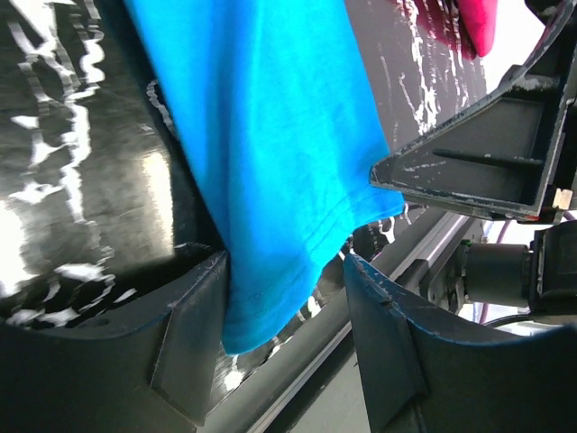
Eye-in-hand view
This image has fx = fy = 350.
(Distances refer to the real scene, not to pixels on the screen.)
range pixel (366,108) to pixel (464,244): 9 inches.
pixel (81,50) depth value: 4 inches.
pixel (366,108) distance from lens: 8 inches.
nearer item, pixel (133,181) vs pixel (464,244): Pixel (133,181).
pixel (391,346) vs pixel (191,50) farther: Pixel (191,50).
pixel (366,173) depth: 8 inches.
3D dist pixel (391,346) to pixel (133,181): 4 inches.
